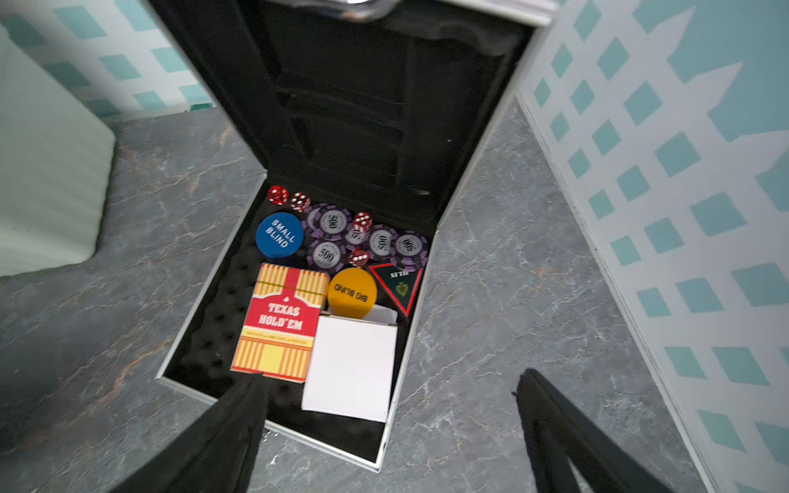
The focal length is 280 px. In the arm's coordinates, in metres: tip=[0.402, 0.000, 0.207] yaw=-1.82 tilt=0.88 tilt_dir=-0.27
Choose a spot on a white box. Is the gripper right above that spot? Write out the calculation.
White box: at (352, 367)
Spot straight below the gripper: (384, 380)
Error right in the image ~ -0.028 m
Error up in the image ~ 0.008 m
Image right, in the arm's axes = (cos(yaw), sin(yaw)) = (cos(-1.82), sin(-1.82)) = (-0.247, -0.969)
Image up, in the arm's axes = (-sin(yaw), cos(yaw)) = (0.969, -0.247)
Move = error right * image right + error up * image up = -0.028 * (-0.247, -0.969) + 0.008 * (0.969, -0.247) = (0.015, 0.025) m
New position = tip + move = (0.402, 0.000) + (0.015, 0.025) = (0.417, 0.025) m
Distance to move = sqrt(0.015**2 + 0.025**2) = 0.029 m
Lined up (within 0.02 m)? 0.029 >= 0.02, so no
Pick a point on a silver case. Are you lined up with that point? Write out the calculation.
Silver case: at (320, 444)
Spot straight below the gripper: (384, 380)
Error right in the image ~ -0.052 m
Error up in the image ~ -0.047 m
Image right, in the arm's axes = (cos(yaw), sin(yaw)) = (cos(-1.82), sin(-1.82)) = (-0.247, -0.969)
Image up, in the arm's axes = (-sin(yaw), cos(yaw)) = (0.969, -0.247)
Move = error right * image right + error up * image up = -0.052 * (-0.247, -0.969) + (-0.047) * (0.969, -0.247) = (-0.033, 0.062) m
New position = tip + move = (0.402, 0.000) + (-0.033, 0.062) = (0.369, 0.062) m
Distance to move = sqrt((-0.033)**2 + 0.062**2) = 0.070 m
Lined up (within 0.02 m)? 0.070 >= 0.02, so no
